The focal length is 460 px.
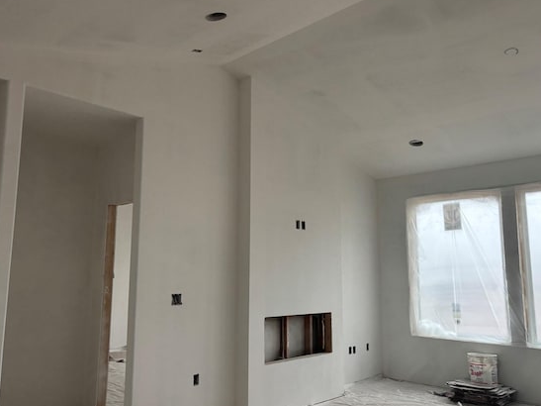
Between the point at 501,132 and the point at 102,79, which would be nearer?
the point at 102,79

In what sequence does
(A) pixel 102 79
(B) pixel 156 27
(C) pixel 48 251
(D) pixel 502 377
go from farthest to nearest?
(D) pixel 502 377, (C) pixel 48 251, (A) pixel 102 79, (B) pixel 156 27

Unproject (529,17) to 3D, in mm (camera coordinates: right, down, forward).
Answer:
(1940, -1388, 3482)

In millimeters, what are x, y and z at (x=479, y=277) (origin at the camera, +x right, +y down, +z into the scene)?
(2653, 950, 5878)

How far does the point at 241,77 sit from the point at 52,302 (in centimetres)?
307

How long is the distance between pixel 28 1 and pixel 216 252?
8.92 feet

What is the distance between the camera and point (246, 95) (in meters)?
5.01

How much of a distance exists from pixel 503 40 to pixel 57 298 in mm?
4762

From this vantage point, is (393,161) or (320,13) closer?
(320,13)

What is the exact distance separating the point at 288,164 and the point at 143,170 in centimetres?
178

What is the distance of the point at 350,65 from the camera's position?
4.45 metres

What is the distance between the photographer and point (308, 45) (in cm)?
420

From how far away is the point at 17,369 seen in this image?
436 centimetres

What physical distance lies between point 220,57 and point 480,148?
339cm

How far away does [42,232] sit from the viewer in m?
4.64

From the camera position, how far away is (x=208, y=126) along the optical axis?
15.5 feet

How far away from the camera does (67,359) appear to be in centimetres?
469

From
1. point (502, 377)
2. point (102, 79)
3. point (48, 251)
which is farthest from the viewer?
point (502, 377)

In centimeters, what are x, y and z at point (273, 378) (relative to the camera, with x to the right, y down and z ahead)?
(3, 182, 476)

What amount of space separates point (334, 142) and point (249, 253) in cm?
218

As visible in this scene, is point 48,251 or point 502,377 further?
point 502,377

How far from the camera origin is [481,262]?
5883 mm

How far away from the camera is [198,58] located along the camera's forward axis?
444 centimetres
